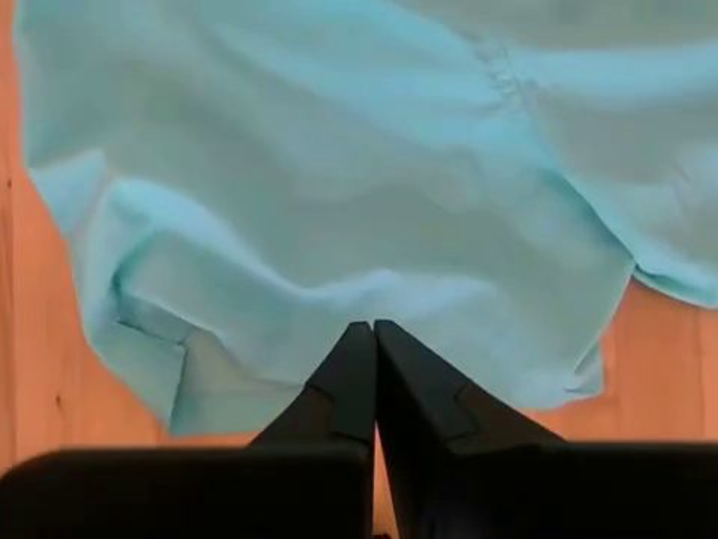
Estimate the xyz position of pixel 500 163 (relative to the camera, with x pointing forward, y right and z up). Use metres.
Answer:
(0.297, 0.084, 0.063)

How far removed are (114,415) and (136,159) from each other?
0.16m

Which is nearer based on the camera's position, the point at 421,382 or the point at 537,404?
the point at 421,382

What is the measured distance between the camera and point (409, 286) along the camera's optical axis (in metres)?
0.29

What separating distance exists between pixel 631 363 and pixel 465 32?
0.719 ft

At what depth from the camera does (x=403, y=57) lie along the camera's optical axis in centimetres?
30.0

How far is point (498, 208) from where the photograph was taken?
296 millimetres

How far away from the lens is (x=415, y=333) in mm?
295

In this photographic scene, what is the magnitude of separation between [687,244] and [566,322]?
3.23 inches

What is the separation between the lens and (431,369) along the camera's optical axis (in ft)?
0.27

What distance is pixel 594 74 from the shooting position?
296 mm

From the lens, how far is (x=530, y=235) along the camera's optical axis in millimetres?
296

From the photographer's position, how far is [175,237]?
0.29 metres

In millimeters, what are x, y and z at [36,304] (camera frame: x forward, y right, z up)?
(299, -209, -23)

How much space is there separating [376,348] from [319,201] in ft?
0.71

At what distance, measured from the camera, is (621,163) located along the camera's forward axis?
29.6 cm

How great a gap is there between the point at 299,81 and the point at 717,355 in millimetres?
293

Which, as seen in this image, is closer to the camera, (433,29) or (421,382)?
(421,382)

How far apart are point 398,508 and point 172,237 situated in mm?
253

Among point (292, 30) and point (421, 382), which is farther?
point (292, 30)

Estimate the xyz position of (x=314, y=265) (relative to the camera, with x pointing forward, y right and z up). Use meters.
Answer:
(0.295, -0.027, 0.002)
